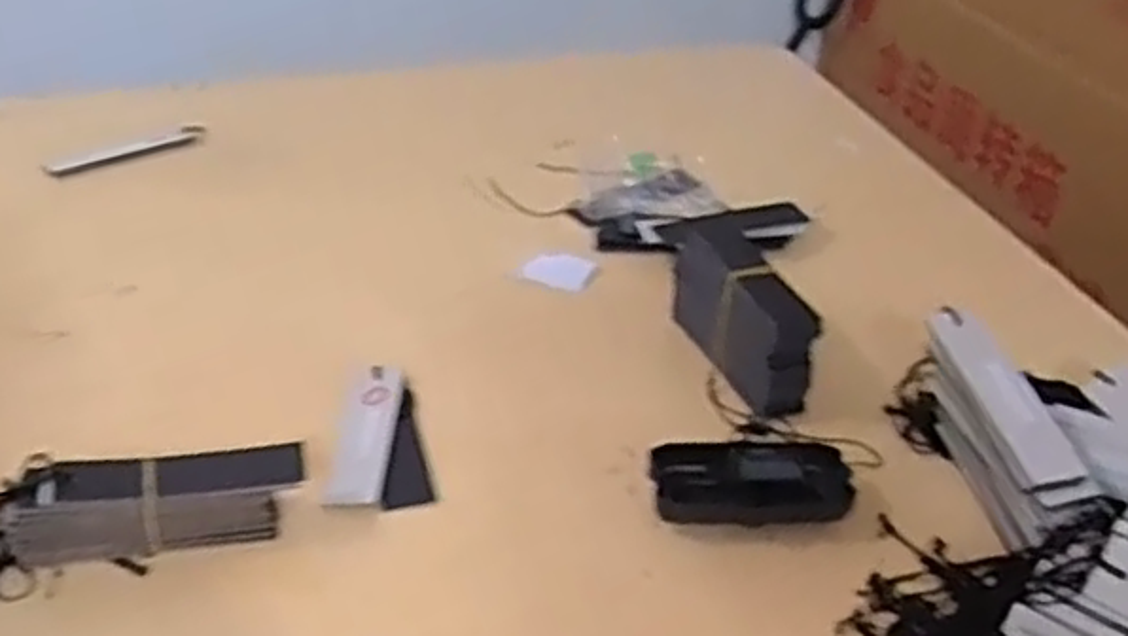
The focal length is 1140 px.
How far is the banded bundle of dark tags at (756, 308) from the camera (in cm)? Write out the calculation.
Endpoints: (679, 243), (807, 391)
Actual size ≈ 12.7 cm
Apparent size = √((807 − 679)² + (391 − 243)²) = 196 px
Distance from the camera = focal length × actual size / apparent size = 1140 × 12.7 / 196 = 73.9 cm
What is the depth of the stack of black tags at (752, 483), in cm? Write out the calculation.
Endpoints: (654, 483), (851, 483)
Actual size ≈ 11.0 cm
Apparent size = 851 − 654 = 197 px
Distance from the camera = focal length × actual size / apparent size = 1140 × 11.0 / 197 = 63.7 cm
